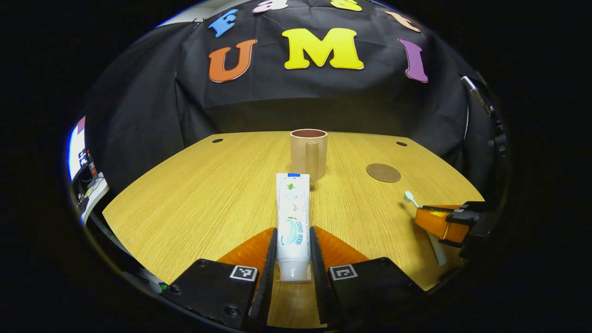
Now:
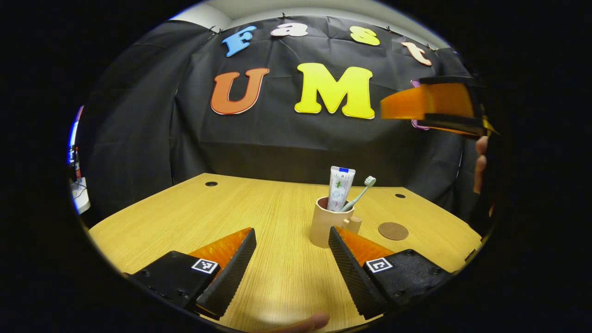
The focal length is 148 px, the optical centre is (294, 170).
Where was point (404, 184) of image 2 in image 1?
[409, 135]
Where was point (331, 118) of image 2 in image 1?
[321, 70]
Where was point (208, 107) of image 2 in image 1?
[208, 79]
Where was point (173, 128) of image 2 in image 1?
[179, 104]
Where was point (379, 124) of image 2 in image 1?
[370, 74]
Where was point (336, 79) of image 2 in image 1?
[321, 39]
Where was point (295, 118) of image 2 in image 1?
[286, 74]
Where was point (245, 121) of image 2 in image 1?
[242, 84]
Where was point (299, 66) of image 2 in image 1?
[283, 33]
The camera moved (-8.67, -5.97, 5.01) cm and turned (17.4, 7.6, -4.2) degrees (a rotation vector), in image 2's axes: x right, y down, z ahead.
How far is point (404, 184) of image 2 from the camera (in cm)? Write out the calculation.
In image 1: (409, 135)
Lens distortion: too large to triangulate
Estimated depth ≈ 61.3 cm
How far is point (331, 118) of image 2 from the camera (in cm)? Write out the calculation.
In image 1: (321, 70)
Lens distortion: too large to triangulate
Estimated depth ≈ 56.8 cm
